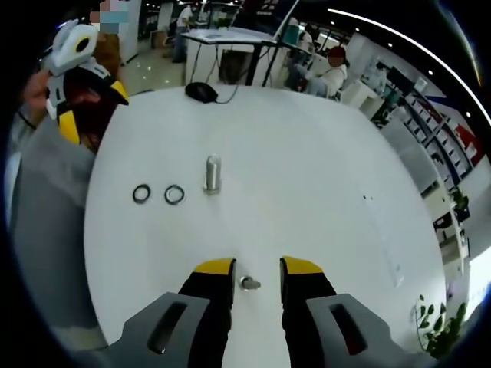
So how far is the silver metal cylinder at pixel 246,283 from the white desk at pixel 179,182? Roughly 18.3 cm.
